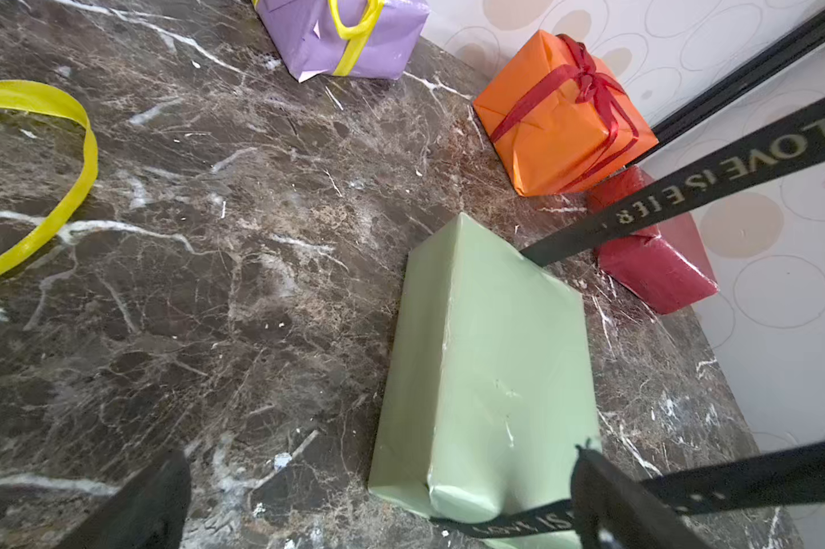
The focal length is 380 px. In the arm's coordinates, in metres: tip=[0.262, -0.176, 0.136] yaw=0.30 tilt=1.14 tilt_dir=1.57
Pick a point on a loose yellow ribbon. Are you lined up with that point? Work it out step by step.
Loose yellow ribbon: pixel (12, 91)
Where the gripper would land, going straight down: (235, 499)
Offset right in the picture ≈ -0.152 m
Offset up in the picture ≈ 0.167 m
Picture right, in the arm's axes = (cos(yaw), sin(yaw)) = (cos(0.30), sin(0.30)) = (0.955, 0.296)
Picture up, in the arm's axes = (-sin(yaw), cos(yaw)) = (-0.296, 0.955)
Move = offset right * picture right + offset up * picture up = -0.152 * (0.955, 0.296) + 0.167 * (-0.296, 0.955) = (-0.195, 0.114) m
Goal = tip + move = (0.262, -0.176) + (-0.195, 0.114) = (0.067, -0.062) m
Distance to move = sqrt((-0.195)^2 + 0.114^2) = 0.226 m
Lined up (within 0.02 m)? 0.226 >= 0.02, so no
